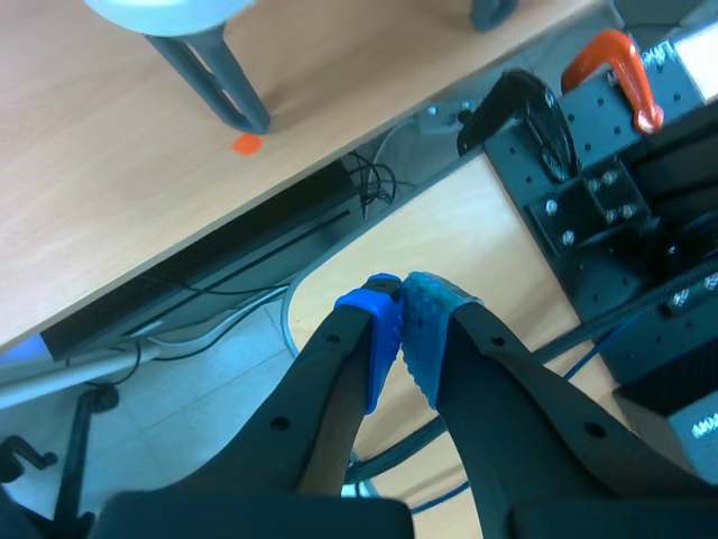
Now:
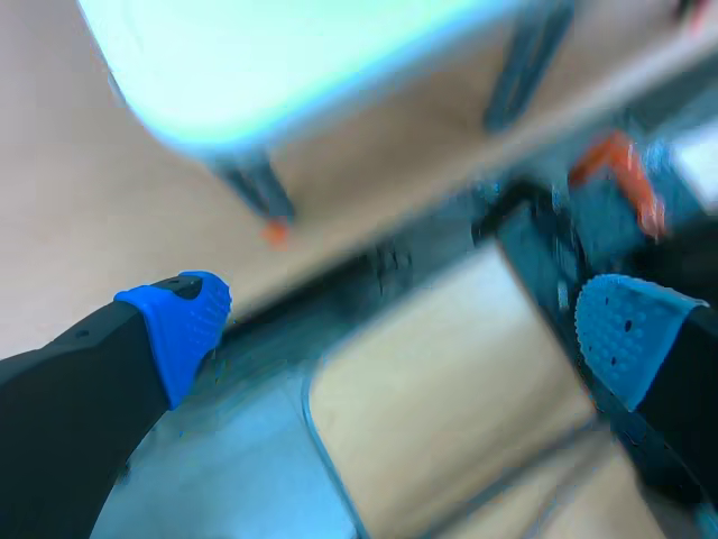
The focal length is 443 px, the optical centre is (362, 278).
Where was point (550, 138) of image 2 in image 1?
[544, 31]
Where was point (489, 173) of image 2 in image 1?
[478, 71]
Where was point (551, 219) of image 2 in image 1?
[543, 122]
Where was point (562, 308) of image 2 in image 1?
[551, 216]
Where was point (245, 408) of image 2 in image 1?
[232, 336]
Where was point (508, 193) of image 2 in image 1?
[498, 94]
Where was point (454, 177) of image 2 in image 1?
[440, 77]
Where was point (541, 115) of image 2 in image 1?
[535, 3]
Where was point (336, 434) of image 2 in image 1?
hidden
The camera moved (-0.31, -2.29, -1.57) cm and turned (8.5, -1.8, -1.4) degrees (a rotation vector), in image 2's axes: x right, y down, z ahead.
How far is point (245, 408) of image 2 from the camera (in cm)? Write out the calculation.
In image 1: (232, 336)
Lens distortion: small
Without the rotation = (232, 336) rotated by (-8.5, 1.8, 1.4) degrees = (241, 401)
Disparity in y = 401 - 408 = -7 px, too small to triangulate
Estimated depth ≈ 114.6 cm
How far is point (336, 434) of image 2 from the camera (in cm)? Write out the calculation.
In image 1: hidden, so can't triangulate
Estimated depth ≈ 40.9 cm
